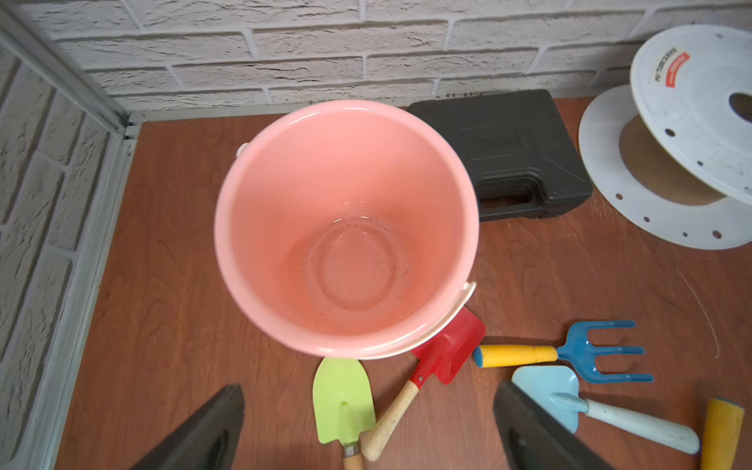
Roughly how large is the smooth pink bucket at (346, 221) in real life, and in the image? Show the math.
Actual size ≈ 21.8 cm
Opposite edges: (215, 220), (477, 237)
Apparent size = sqrt((477 - 215)^2 + (237 - 220)^2) = 263 px
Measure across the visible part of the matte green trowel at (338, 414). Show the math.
Actual size ≈ 7.4 cm
Opposite edges: (315, 417), (374, 410)
Apparent size = sqrt((374 - 315)^2 + (417 - 410)^2) = 59 px
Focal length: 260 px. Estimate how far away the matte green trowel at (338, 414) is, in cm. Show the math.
Distance from the camera = focal length * actual size / apparent size = 260 * 7.4 / 59 = 32.6 cm
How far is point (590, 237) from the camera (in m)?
0.403
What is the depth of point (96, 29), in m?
0.383
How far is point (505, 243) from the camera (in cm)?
39.9
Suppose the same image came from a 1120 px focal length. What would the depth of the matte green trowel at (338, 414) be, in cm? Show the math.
Distance from the camera = focal length * actual size / apparent size = 1120 * 7.4 / 59 = 140.5 cm
